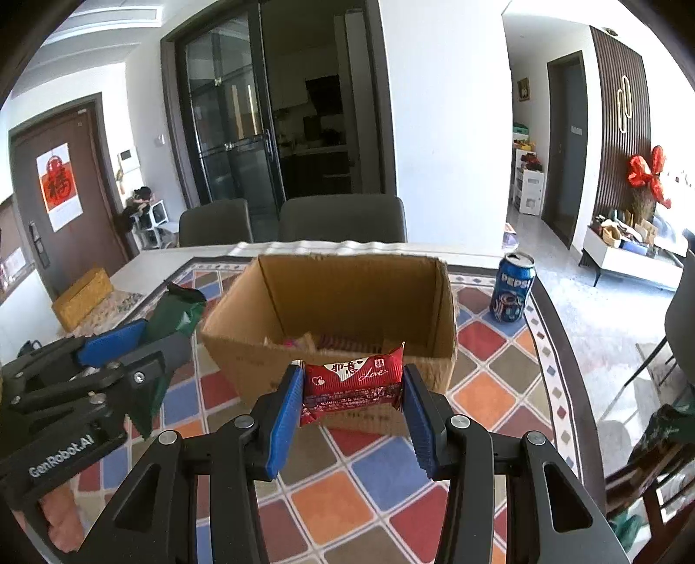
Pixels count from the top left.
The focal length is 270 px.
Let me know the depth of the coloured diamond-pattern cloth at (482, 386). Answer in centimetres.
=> 31 centimeters
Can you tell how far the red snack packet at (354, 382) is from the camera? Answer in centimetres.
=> 11 centimeters
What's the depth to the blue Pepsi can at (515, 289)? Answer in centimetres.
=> 35 centimeters
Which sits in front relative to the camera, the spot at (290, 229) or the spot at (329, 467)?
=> the spot at (329, 467)
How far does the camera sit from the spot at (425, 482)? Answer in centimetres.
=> 23 centimeters
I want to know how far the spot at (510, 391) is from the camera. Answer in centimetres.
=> 29 centimeters
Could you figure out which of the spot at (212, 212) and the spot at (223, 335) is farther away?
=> the spot at (212, 212)
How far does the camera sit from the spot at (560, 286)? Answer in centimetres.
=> 158 centimeters
